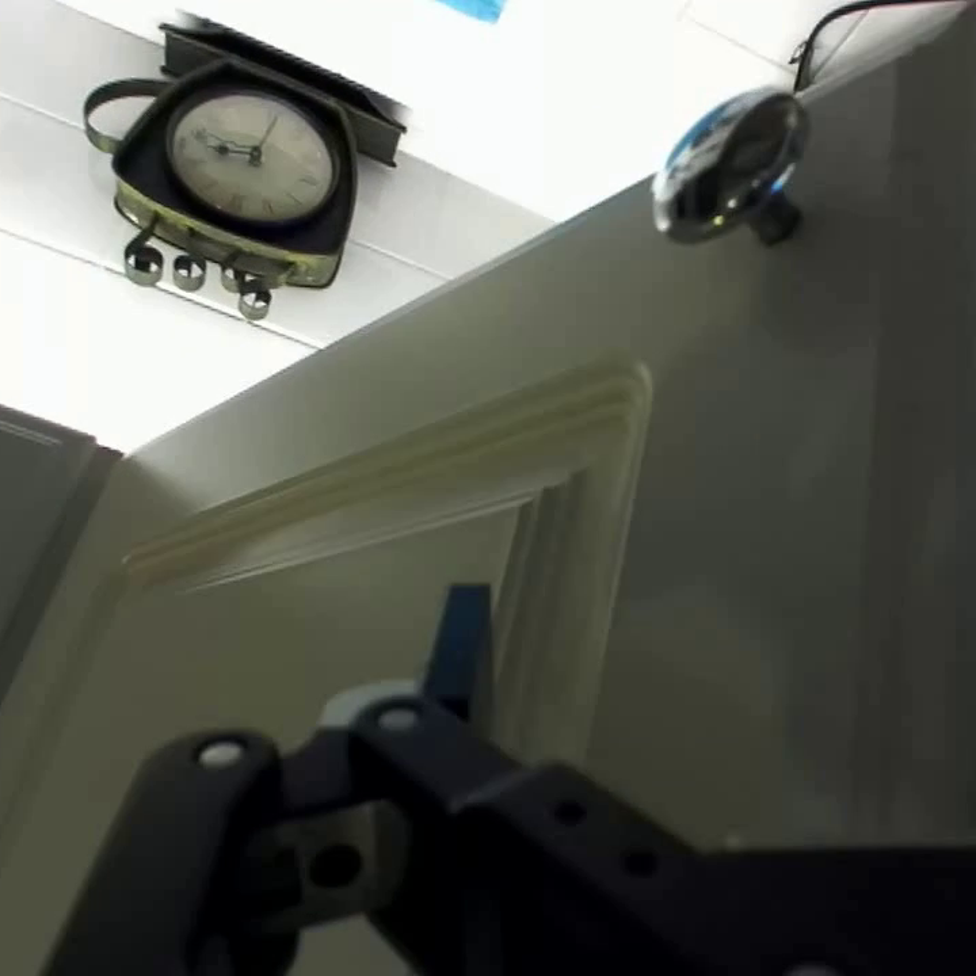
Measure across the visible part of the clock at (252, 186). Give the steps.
Physical span: about 18.8 cm
Opposite edges: (120, 213), (355, 167)
Span in pixels = sqrt((355 - 120)^2 + (213 - 167)^2) = 239 px
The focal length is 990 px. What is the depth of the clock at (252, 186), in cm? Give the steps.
Depth = focal length * physical span / span in pixels = 990 * 18.8 / 239 = 77.9 cm
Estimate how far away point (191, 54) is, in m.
0.83
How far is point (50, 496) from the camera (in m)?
0.40
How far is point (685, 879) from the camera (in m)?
0.08
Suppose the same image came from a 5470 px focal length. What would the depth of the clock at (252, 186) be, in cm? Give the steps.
Depth = focal length * physical span / span in pixels = 5470 * 18.8 / 239 = 430.3 cm
